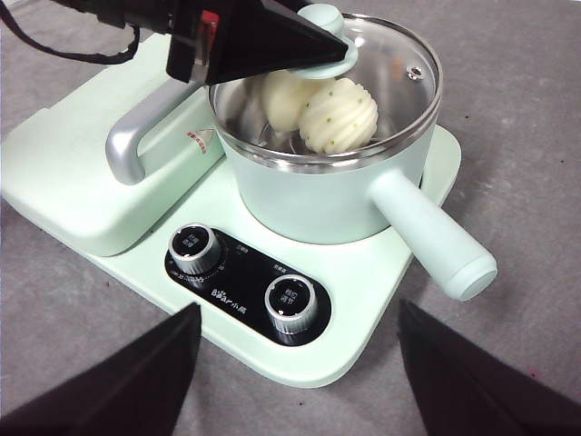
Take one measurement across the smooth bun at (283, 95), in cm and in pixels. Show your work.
Real size ≈ 3.6 cm
Opposite edges: (263, 82), (302, 107)
Size in the image = √((302 - 263)² + (107 - 82)²) = 46 px
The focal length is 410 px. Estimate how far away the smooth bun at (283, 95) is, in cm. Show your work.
Distance = focal length · real size / size in the image = 410 · 3.6 / 46 = 32.1 cm
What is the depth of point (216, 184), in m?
0.348
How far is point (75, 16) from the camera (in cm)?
68.8
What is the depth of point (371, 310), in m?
0.271
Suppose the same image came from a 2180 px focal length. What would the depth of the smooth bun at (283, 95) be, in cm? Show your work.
Distance = focal length · real size / size in the image = 2180 · 3.6 / 46 = 170.6 cm
